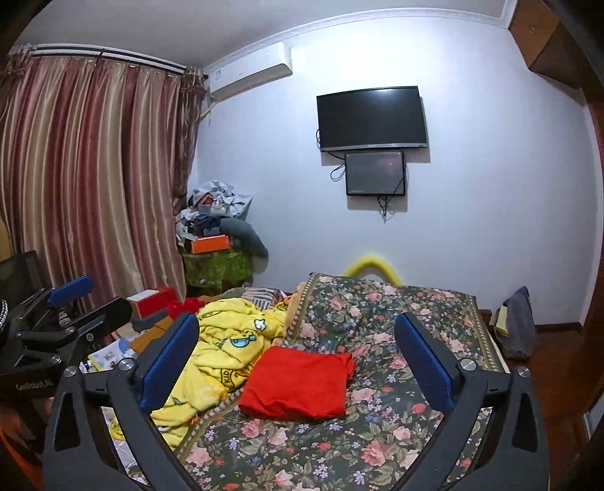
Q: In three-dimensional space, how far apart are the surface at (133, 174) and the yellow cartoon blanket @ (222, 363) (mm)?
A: Approx. 1624 millimeters
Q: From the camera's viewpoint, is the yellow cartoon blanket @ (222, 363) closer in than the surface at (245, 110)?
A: Yep
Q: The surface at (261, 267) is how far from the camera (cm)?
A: Approx. 194.7 centimeters
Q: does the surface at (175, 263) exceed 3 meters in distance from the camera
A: Nope
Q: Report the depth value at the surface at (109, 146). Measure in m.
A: Approx. 1.197 meters
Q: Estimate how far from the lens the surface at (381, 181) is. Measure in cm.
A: Approx. 132.4 centimeters
